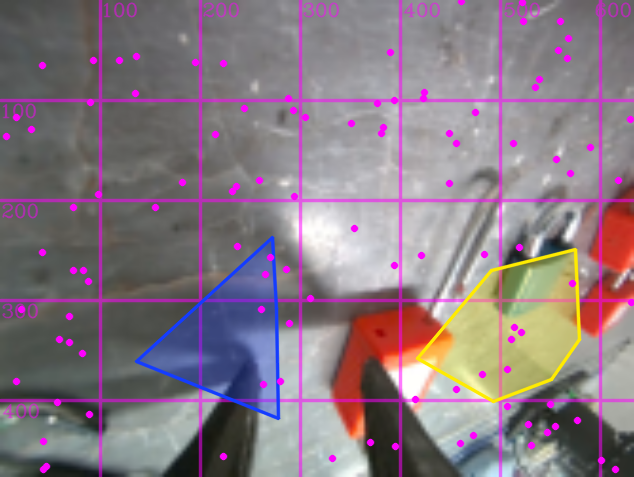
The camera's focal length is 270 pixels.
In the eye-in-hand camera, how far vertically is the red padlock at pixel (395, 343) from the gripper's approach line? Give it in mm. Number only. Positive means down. -5
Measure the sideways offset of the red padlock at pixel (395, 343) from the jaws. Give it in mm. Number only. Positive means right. +33
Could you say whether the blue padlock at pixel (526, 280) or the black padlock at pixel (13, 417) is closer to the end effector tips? black padlock
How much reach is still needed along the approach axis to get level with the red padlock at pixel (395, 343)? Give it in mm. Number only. 11
